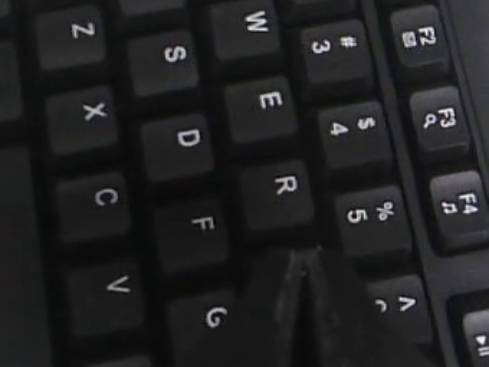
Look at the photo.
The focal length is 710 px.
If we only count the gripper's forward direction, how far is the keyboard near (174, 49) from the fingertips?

Roughly 5.2 cm

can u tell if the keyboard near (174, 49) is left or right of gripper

Left

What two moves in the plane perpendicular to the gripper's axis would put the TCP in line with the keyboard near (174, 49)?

Left: 2.7 cm, up: 3.8 cm

